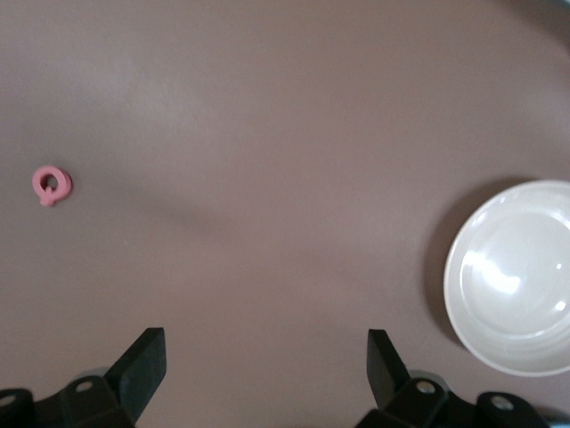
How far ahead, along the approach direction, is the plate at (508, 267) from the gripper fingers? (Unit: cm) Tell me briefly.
About 19.6 centimetres, forward only.

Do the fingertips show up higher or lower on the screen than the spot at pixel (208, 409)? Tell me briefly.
The fingertips are higher in the photo.

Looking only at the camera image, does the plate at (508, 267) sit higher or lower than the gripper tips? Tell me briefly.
The plate at (508, 267) is higher in the camera image.

